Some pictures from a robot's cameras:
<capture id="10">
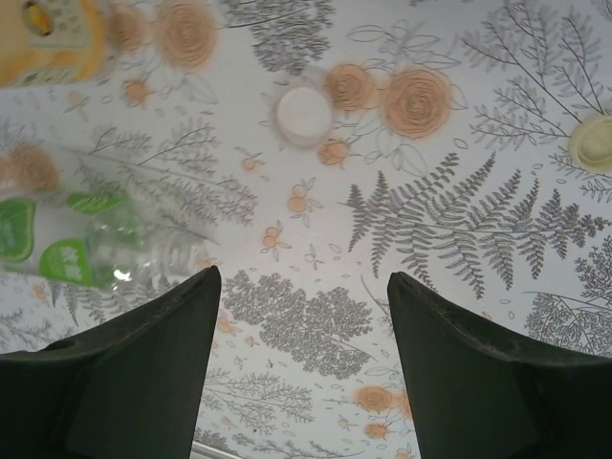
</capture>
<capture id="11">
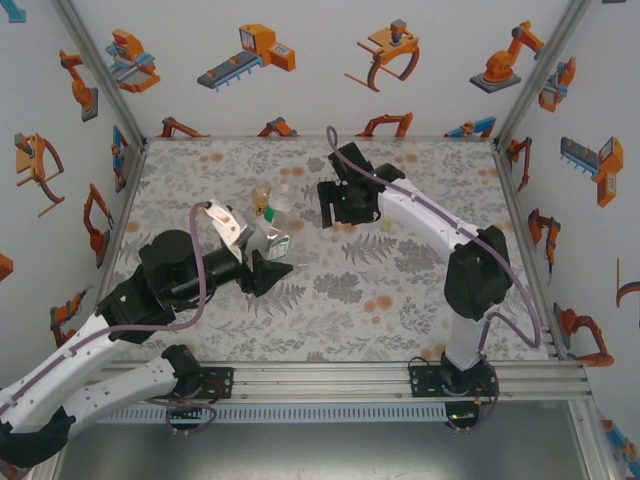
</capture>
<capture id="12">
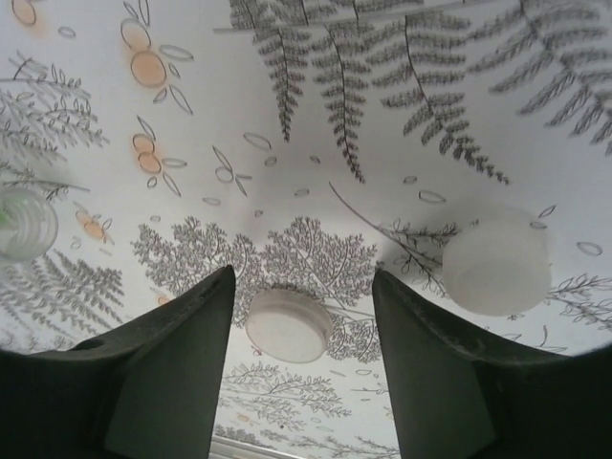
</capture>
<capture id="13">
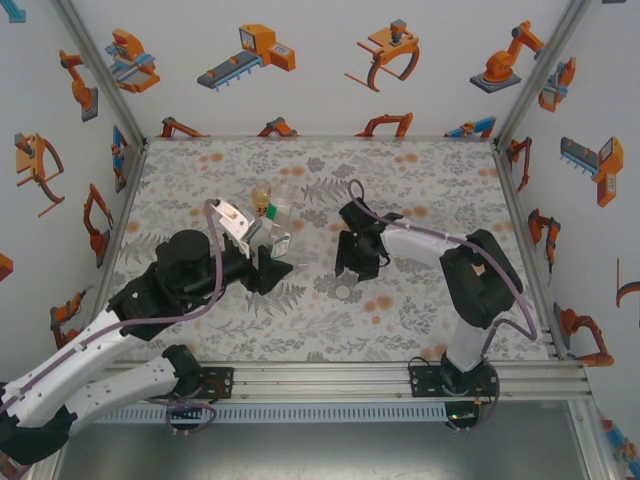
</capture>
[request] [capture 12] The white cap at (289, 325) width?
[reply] 4.0 centimetres
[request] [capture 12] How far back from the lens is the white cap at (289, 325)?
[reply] 16.6 centimetres
